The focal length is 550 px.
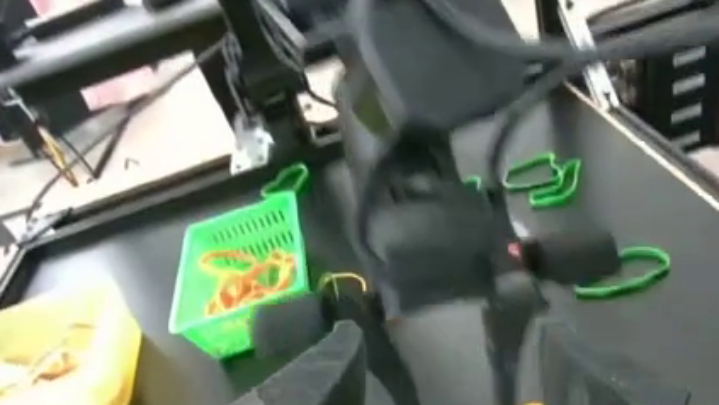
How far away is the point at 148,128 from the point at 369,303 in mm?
3653

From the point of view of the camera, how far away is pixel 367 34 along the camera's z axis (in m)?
0.211

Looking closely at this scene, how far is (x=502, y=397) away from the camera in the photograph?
11.11 inches

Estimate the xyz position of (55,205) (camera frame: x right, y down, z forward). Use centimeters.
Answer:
(-43.6, 0.6, 82.9)

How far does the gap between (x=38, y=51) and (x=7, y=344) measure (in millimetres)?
729

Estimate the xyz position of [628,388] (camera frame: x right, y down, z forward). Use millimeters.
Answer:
(37, 25, 71)

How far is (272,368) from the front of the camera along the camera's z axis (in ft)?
1.477

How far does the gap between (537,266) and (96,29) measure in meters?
1.066

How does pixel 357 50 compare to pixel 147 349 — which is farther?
pixel 147 349

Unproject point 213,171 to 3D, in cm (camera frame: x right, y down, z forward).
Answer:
(-19.4, -4.0, 76.5)

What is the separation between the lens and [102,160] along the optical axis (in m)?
3.503

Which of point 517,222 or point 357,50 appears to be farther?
point 517,222

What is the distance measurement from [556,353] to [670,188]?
45.5 cm

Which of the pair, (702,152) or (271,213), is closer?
(271,213)

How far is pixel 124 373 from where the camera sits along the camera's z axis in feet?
1.538

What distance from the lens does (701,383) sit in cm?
32.0

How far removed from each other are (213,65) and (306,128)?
0.400 meters

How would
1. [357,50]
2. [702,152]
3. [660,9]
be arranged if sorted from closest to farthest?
[357,50] < [660,9] < [702,152]

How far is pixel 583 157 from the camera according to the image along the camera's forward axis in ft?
1.814

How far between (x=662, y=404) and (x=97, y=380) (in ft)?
1.496

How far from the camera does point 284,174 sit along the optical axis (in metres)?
0.704

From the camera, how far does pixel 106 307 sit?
48.2cm

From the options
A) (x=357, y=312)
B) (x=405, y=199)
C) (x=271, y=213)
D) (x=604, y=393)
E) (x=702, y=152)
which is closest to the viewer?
(x=604, y=393)
